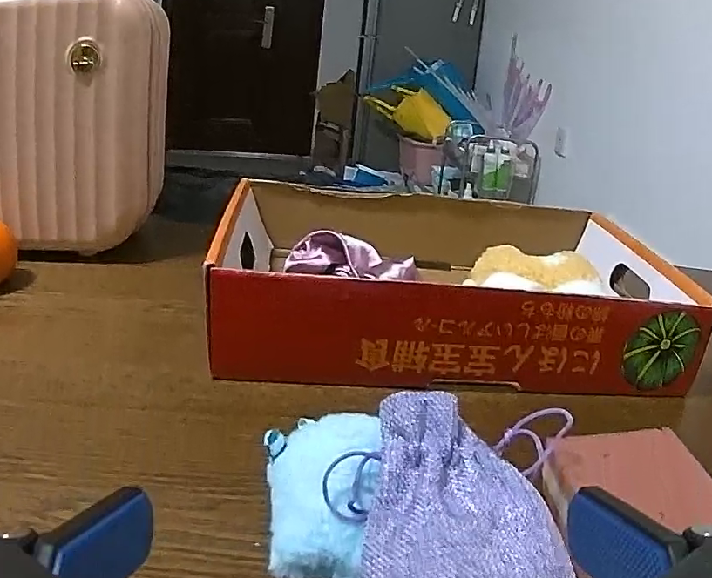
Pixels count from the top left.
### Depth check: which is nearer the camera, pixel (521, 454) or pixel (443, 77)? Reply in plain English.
Going with pixel (521, 454).

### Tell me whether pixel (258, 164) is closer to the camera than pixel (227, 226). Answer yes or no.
no

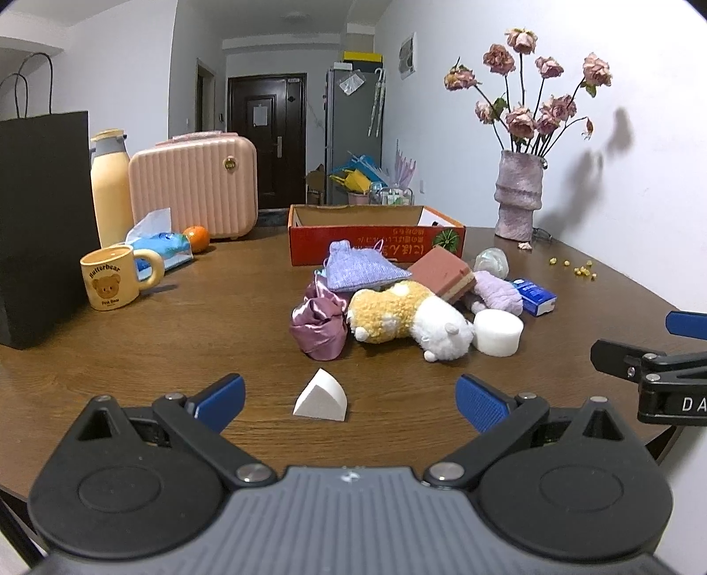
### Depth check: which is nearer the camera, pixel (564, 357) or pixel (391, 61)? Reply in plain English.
Going with pixel (564, 357).

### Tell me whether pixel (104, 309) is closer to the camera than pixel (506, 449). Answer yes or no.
no

